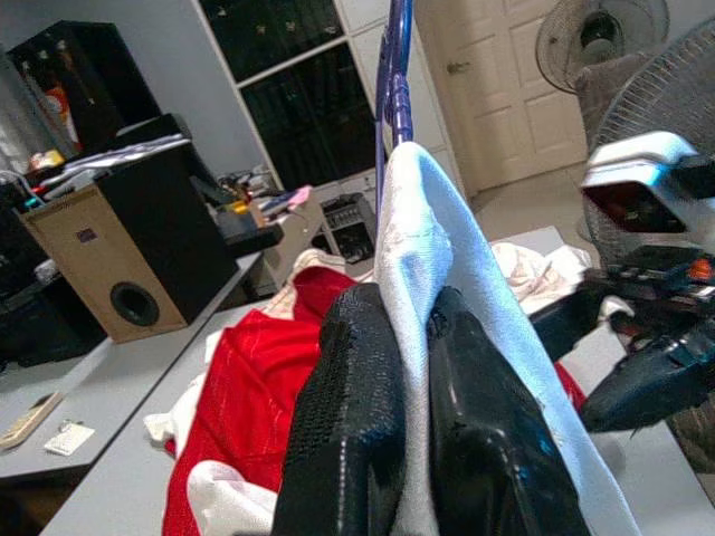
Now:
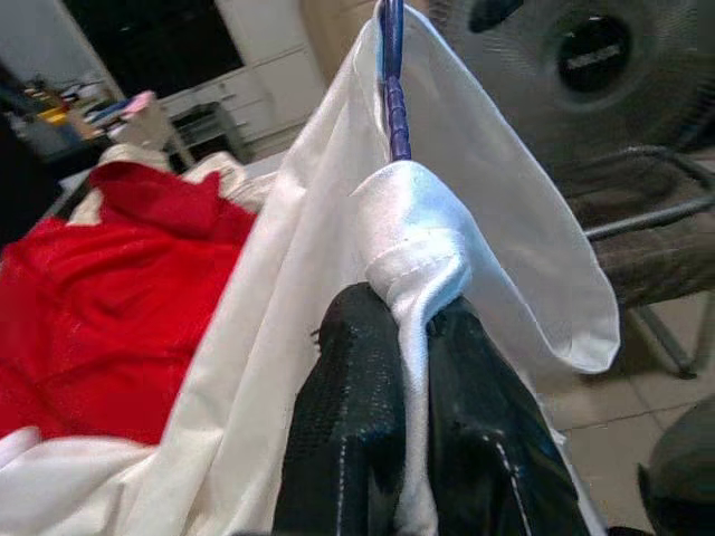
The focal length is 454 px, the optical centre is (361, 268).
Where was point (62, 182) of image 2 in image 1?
[238, 261]
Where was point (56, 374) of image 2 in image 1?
[259, 454]
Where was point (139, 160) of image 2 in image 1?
[325, 264]
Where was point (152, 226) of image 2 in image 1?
hidden
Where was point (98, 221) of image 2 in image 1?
[294, 317]
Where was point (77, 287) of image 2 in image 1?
[277, 376]
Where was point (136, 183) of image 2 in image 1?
[326, 286]
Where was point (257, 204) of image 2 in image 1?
hidden
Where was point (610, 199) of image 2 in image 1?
out of view
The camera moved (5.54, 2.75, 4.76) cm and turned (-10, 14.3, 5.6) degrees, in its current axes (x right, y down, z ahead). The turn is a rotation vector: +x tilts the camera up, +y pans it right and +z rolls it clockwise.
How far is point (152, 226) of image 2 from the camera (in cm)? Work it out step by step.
Same point in image 1: hidden, so can't triangulate
Depth by eye ≈ 43.6 cm
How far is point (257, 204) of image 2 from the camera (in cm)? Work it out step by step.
Same point in image 1: hidden, so can't triangulate
Depth by eye ≈ 51.2 cm
